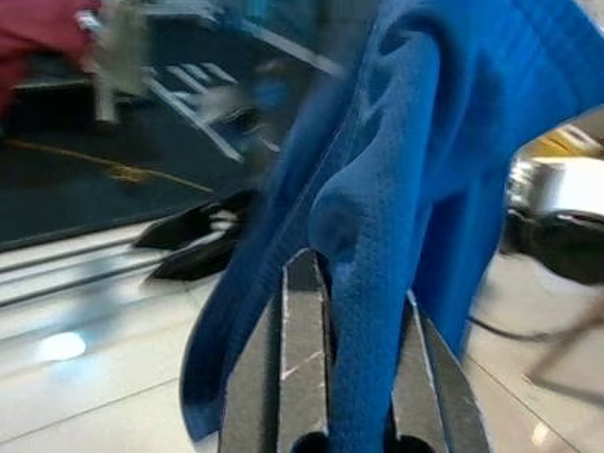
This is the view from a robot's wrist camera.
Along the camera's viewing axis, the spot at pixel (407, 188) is 8.5 cm out.
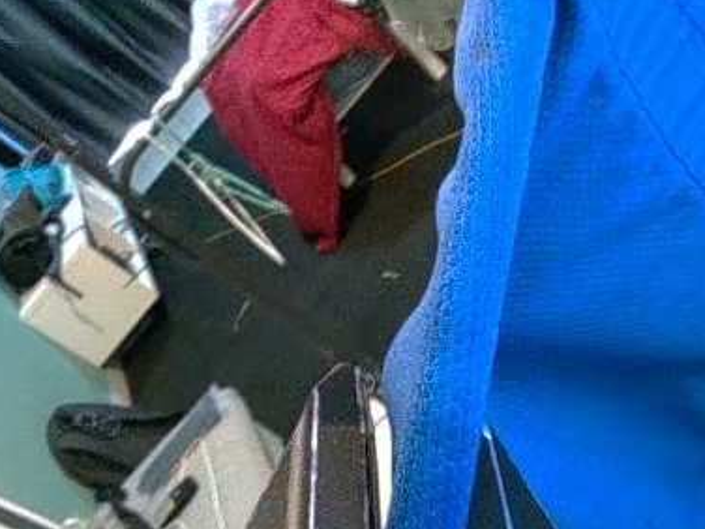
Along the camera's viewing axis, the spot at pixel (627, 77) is 10.3 cm out.
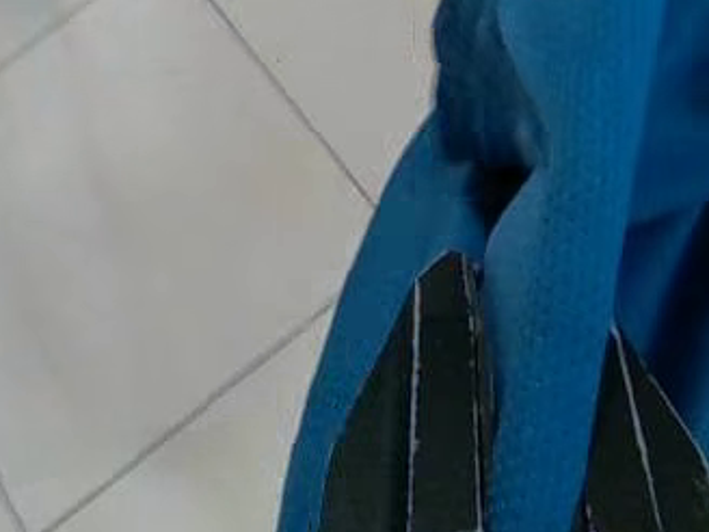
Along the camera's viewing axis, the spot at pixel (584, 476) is 6.9 cm out.
